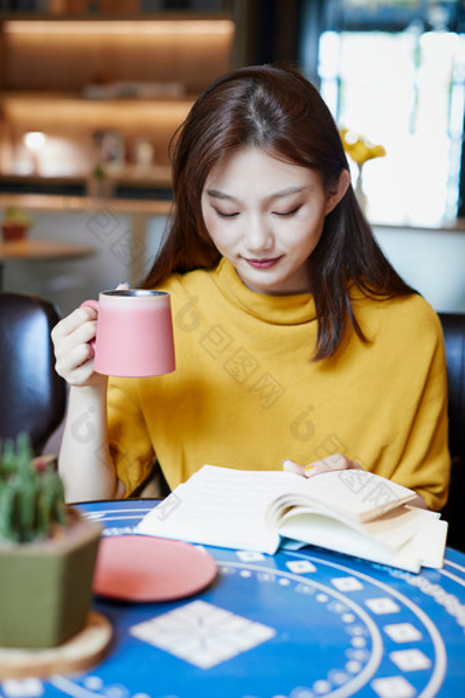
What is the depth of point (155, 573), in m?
0.852
